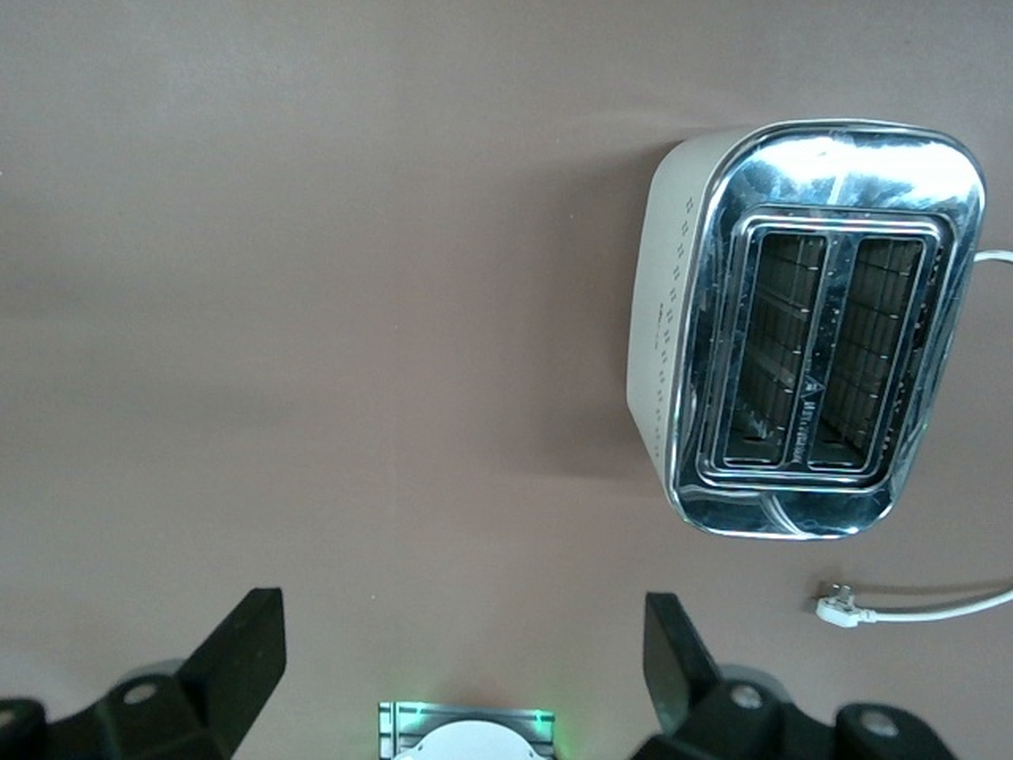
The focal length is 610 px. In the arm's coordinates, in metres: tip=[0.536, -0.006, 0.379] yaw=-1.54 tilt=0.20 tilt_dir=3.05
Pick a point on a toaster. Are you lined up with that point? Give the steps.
Toaster: pixel (808, 260)
Where the gripper would land: (504, 313)
Offset right in the image ≈ 0.174 m
Offset up in the image ≈ 0.066 m
Image right, in the arm's axes = (cos(yaw), sin(yaw)) = (cos(-1.54), sin(-1.54)) = (0.031, -1.000)
Image up, in the arm's axes = (-sin(yaw), cos(yaw)) = (1.000, 0.031)
Move = offset right · image right + offset up · image up = 0.174 · (0.031, -1.000) + 0.066 · (1.000, 0.031) = (0.071, -0.172) m
Goal = tip + move = (0.536, -0.006) + (0.071, -0.172) = (0.607, -0.178) m
Distance to move = √(0.071² + (-0.172)²) = 0.186 m
Lined up (within 0.02 m)? 0.186 ≥ 0.02, so no
